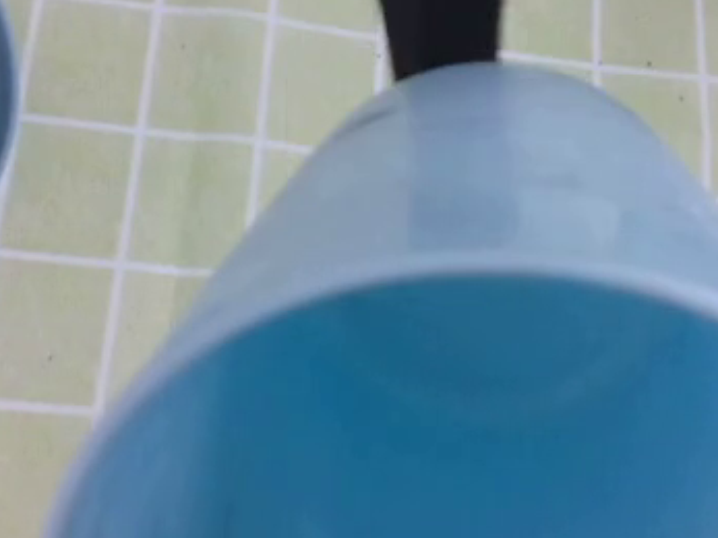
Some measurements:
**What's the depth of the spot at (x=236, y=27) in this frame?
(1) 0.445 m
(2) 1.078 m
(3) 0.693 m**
(1)

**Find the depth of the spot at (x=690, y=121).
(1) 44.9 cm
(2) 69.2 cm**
(1)

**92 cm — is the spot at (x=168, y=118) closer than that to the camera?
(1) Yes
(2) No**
(1)

